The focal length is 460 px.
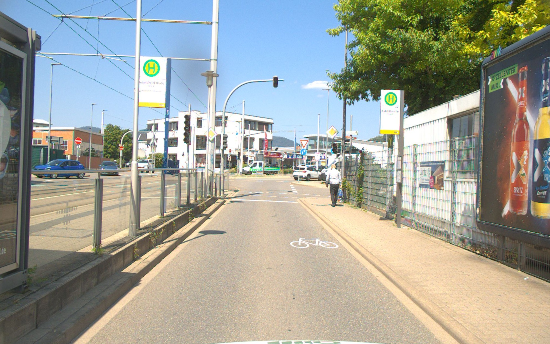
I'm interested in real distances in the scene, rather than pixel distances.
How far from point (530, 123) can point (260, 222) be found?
7862mm

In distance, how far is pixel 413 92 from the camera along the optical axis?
677 inches

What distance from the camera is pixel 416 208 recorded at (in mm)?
11829

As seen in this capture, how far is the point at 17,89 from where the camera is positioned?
3.94 metres

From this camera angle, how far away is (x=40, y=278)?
4.58m

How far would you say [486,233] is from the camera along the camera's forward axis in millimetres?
9153

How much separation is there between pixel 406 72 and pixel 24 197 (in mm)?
14050

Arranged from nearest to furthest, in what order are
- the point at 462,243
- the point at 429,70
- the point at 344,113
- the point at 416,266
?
1. the point at 416,266
2. the point at 462,243
3. the point at 429,70
4. the point at 344,113

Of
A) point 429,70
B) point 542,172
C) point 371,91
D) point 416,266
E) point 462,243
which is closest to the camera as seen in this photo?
point 542,172

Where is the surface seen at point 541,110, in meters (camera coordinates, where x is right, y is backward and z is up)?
(3.66, -6.46, 0.78)

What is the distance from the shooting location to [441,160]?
11.5 meters

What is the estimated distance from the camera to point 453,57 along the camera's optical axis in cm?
1578

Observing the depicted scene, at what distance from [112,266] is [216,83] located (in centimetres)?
1501

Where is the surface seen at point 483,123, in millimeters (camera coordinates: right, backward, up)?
(3560, -8065, 759)

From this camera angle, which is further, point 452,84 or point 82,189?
point 82,189

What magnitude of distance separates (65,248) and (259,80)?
69.9 feet

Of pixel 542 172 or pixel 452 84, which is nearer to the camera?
pixel 542 172

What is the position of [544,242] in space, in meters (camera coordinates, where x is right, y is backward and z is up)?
(3.57, -6.22, -0.93)

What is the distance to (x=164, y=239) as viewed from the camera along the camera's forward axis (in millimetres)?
9051

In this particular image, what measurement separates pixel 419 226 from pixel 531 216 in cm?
531

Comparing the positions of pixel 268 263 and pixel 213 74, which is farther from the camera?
pixel 213 74

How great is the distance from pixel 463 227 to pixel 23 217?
758 centimetres

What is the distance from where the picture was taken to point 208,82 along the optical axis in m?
17.1
